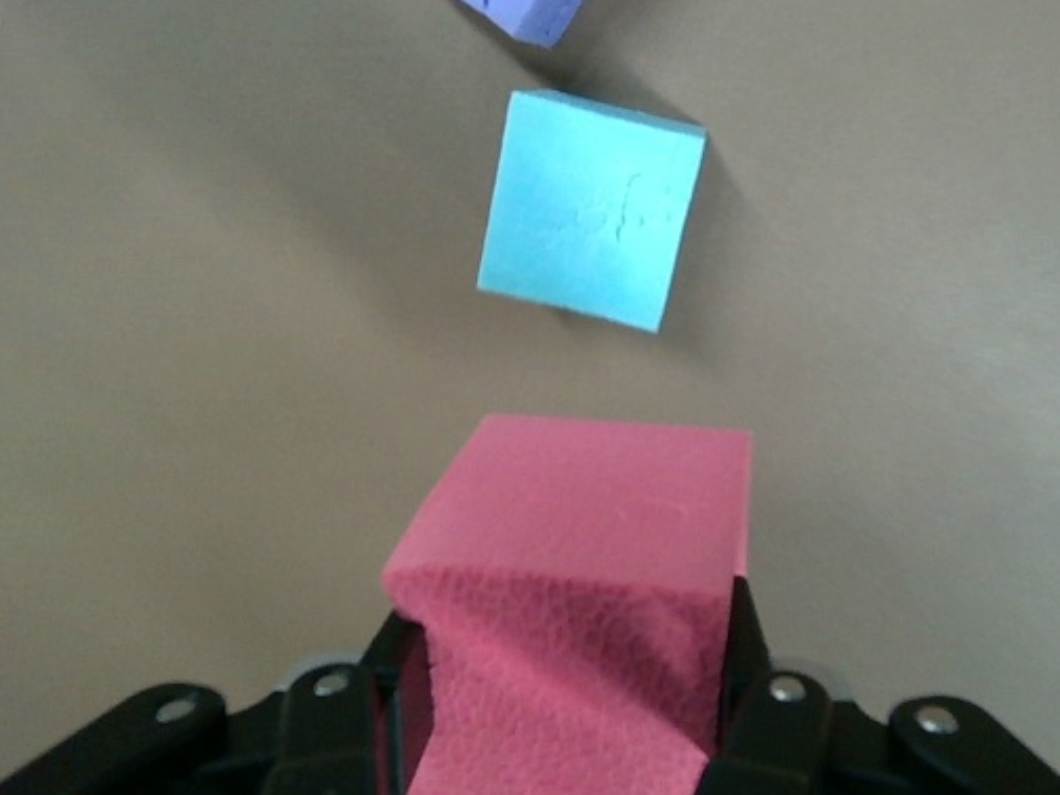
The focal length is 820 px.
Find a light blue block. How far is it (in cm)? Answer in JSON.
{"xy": [594, 188], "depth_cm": 24.3}
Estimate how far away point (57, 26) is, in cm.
30.2
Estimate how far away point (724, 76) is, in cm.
28.7
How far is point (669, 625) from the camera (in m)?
0.124
